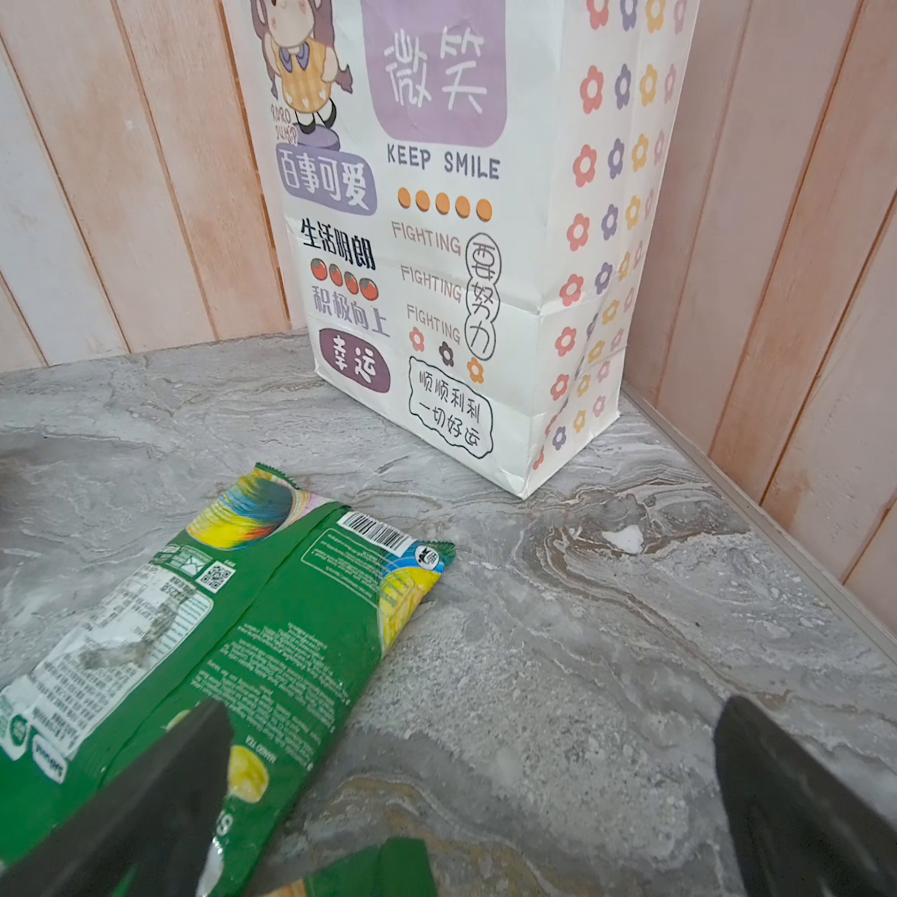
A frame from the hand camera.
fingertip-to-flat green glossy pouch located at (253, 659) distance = 13.5 cm
